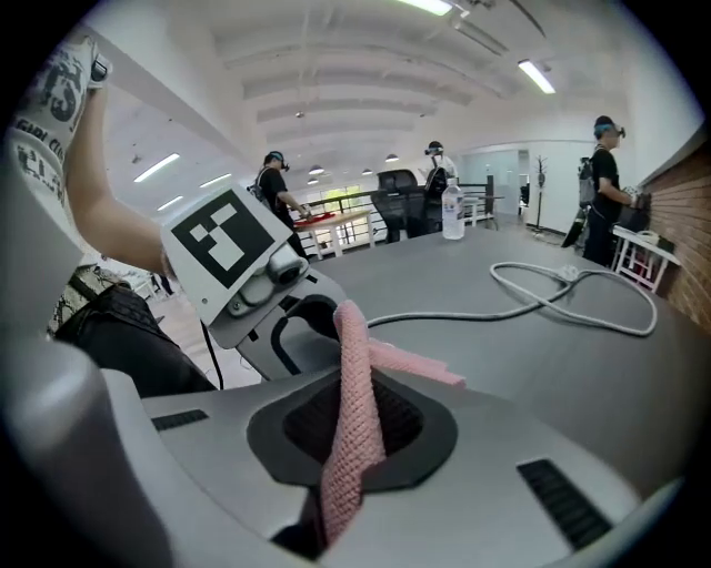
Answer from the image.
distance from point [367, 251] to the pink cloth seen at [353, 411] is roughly 51.7 cm
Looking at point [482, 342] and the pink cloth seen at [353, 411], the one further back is point [482, 342].
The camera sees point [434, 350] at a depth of 17.9 cm.
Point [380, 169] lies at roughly 470.2 cm from the camera.
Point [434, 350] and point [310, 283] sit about 15.9 cm from each other.
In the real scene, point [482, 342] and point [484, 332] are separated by 1.9 cm, point to point.
